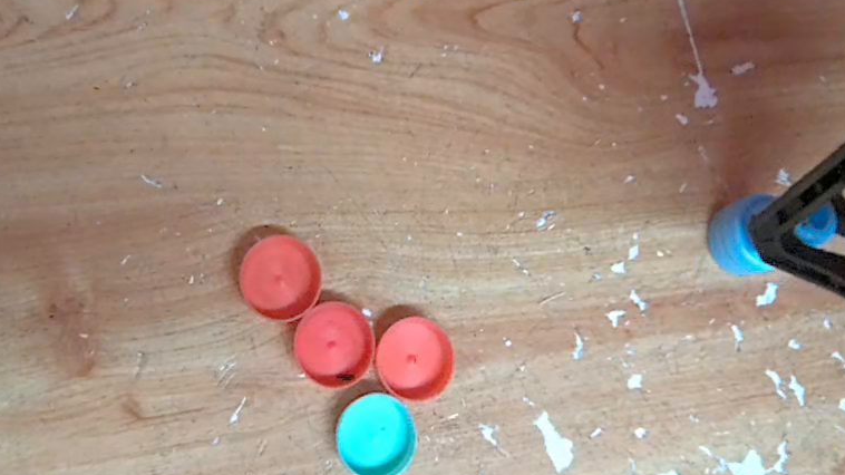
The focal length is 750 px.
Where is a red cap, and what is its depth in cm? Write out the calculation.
Pixel: (414, 360)
Opposite edges: (415, 316), (415, 400)
Size in the image = 400 - 316 = 84 px
Actual size ~ 2.7 cm
Depth = focal length * actual size / size in the image = 750 * 2.7 / 84 = 24.1 cm
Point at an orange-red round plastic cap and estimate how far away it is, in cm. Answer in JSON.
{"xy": [332, 342], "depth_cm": 24.8}
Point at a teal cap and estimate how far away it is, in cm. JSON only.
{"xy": [377, 435], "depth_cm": 24.6}
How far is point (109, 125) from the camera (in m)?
0.246
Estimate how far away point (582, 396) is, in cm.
26.7
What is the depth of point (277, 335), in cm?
24.9
